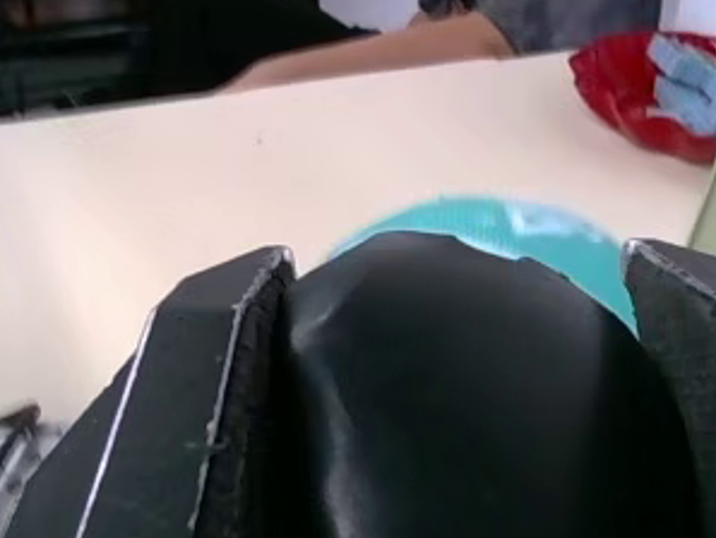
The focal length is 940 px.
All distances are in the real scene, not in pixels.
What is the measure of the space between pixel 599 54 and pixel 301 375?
2.658ft

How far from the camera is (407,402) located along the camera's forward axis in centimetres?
7.5

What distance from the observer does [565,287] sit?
8.9 centimetres

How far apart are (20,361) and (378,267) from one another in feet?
1.49

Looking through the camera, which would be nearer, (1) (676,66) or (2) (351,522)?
(2) (351,522)

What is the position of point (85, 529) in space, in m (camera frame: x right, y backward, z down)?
(-0.017, -0.060, 0.016)

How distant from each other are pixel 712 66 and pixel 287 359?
32.33 inches

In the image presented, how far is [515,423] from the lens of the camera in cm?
7.4

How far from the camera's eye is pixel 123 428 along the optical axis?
65 millimetres

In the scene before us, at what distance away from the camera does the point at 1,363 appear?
1.633 feet

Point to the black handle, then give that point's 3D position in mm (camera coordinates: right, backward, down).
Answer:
(479,467), at (9, -72, 15)

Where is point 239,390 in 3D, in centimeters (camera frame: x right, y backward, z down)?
(-0.9, -7.0, 0.9)

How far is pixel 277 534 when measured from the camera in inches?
3.10

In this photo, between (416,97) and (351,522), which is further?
(416,97)

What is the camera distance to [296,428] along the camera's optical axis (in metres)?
0.08

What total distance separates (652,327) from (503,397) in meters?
0.02

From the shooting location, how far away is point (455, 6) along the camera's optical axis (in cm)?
131.0
